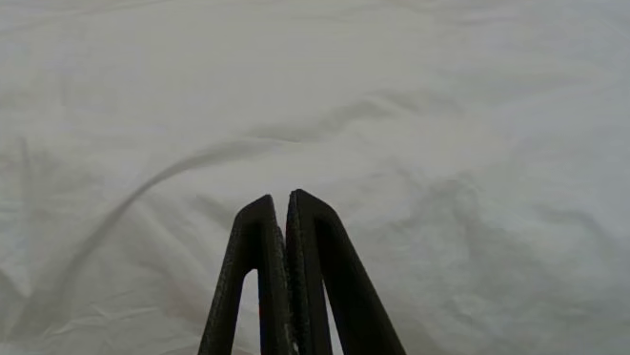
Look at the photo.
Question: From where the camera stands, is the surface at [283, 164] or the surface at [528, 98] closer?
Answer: surface at [283, 164]

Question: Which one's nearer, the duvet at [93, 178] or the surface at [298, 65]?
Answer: duvet at [93, 178]

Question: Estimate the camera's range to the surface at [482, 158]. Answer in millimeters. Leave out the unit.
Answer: 458

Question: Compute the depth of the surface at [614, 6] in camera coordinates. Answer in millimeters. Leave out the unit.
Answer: 571

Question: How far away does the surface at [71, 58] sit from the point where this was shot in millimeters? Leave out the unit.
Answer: 455

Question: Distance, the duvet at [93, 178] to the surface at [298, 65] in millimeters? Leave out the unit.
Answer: 170

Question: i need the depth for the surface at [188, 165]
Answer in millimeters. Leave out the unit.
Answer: 416

